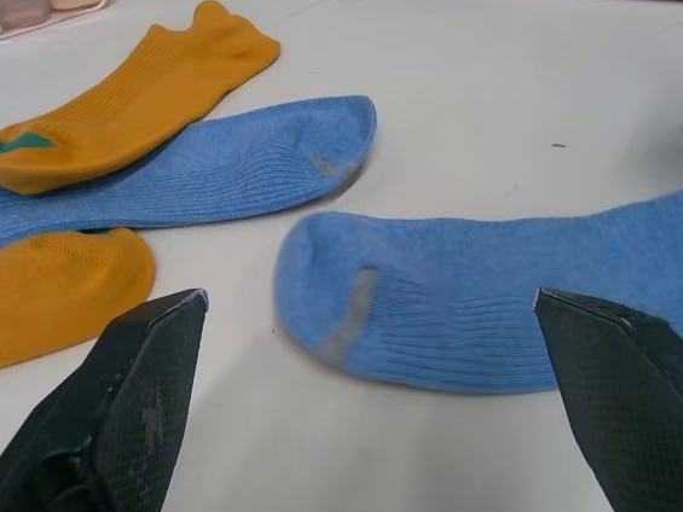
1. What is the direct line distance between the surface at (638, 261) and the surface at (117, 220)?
21.0 cm.
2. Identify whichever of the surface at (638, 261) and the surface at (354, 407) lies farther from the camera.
The surface at (638, 261).
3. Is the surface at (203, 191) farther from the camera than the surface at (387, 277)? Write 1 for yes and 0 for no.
1
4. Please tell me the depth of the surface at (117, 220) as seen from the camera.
19.7 cm.
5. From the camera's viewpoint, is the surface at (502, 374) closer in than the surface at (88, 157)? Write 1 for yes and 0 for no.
1
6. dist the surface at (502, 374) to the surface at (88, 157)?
19.9 cm.
